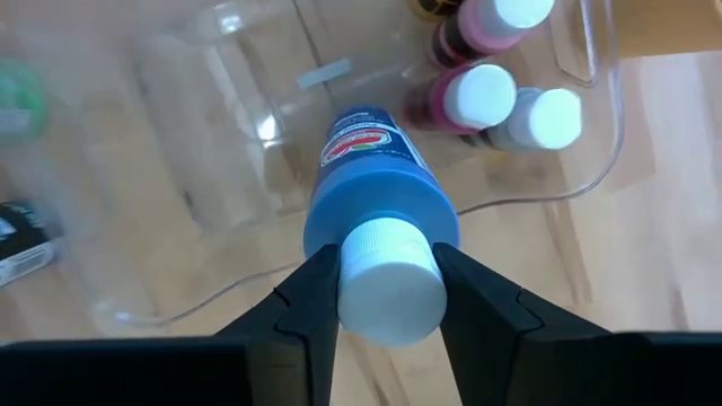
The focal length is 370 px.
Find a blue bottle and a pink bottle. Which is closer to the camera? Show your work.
Blue bottle: at (381, 212), depth ≈ 10.8 cm
Pink bottle: at (490, 24), depth ≈ 16.7 cm
Depths: 10.8 < 16.7
Answer: blue bottle
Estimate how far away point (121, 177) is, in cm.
25.7
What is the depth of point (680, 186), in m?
0.287
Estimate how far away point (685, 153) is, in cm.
28.2
